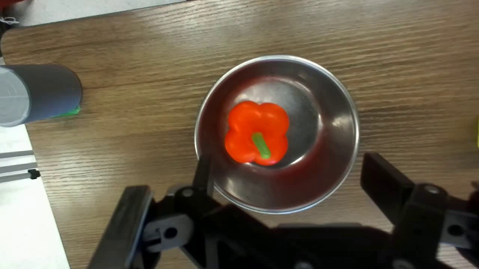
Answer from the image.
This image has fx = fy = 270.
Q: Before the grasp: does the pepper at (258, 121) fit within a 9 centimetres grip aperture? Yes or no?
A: Yes.
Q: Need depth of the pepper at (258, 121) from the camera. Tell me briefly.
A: Its depth is about 22.1 centimetres.
